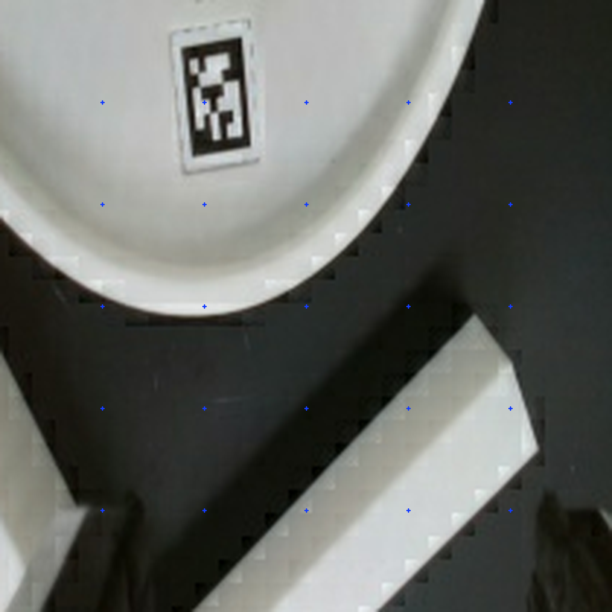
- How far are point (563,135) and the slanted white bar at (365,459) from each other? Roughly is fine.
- 10 centimeters
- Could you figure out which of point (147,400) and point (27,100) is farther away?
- Point (147,400)
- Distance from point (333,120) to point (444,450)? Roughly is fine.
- 7 centimeters
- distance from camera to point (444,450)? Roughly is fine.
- 15 centimeters
